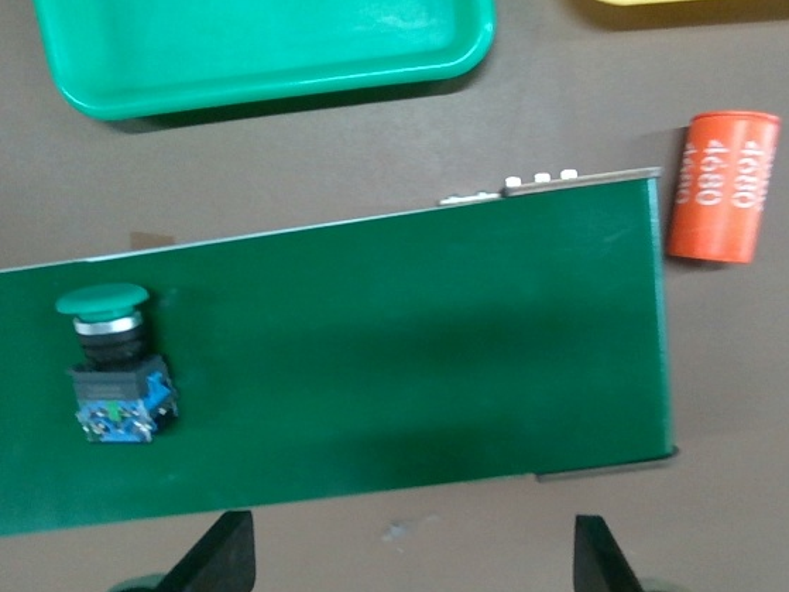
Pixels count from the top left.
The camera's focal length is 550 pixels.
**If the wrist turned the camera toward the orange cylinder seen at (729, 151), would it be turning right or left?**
right

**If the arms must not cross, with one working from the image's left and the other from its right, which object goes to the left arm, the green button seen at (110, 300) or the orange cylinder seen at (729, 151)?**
the green button

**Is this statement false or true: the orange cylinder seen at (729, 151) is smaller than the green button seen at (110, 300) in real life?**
false

